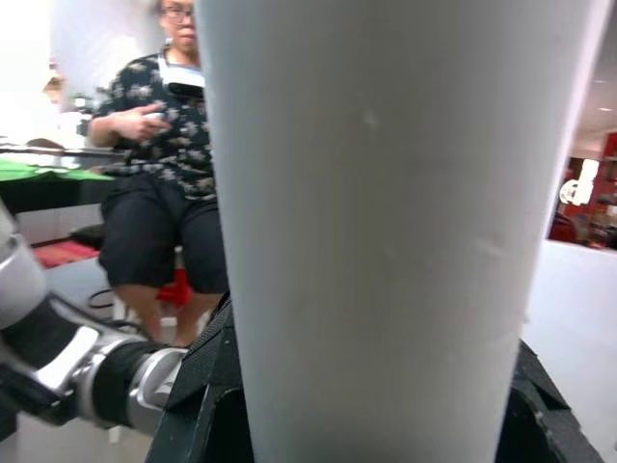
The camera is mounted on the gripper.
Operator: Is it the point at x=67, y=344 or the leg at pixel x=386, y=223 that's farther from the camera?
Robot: The point at x=67, y=344.
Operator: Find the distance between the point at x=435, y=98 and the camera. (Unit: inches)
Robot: About 2.0 in.
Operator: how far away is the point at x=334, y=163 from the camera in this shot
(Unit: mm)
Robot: About 53 mm.
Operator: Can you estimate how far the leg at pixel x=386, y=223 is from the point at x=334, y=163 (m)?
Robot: About 0.011 m.
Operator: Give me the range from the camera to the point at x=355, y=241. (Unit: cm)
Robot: About 5.4 cm.
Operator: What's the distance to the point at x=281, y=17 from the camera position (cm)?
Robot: About 4.9 cm.
